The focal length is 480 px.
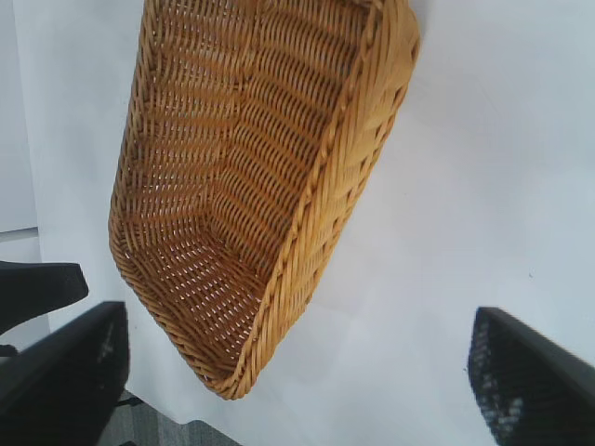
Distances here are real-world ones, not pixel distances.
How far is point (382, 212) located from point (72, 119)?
43.5cm

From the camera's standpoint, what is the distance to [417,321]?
30.3 centimetres

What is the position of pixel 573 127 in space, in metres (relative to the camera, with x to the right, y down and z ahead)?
(0.133, -0.041, 0.235)

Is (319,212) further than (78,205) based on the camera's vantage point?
No

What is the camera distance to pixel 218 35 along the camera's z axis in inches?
13.80

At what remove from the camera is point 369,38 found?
0.210 meters

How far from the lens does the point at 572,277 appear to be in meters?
0.244

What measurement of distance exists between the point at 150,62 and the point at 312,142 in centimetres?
12.4

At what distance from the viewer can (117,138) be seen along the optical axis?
20.37 inches

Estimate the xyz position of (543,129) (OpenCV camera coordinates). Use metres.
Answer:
(0.123, -0.042, 0.243)

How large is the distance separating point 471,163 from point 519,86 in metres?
0.046

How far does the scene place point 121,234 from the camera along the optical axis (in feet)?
1.246

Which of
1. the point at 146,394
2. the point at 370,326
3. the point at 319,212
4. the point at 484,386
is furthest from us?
the point at 146,394

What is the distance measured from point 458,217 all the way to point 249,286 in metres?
0.178

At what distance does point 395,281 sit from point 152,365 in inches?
13.49

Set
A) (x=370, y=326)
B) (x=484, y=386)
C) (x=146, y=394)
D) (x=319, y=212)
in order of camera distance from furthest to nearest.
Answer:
(x=146, y=394) > (x=370, y=326) > (x=319, y=212) > (x=484, y=386)

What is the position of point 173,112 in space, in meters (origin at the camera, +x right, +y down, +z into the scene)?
(-0.094, -0.074, 0.354)

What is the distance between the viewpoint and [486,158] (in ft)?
0.864

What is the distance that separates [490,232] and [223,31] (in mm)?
232

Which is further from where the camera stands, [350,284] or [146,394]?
[146,394]

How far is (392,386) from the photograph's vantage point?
0.321 metres

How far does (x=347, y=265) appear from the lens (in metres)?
0.333

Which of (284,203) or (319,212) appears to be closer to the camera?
(319,212)
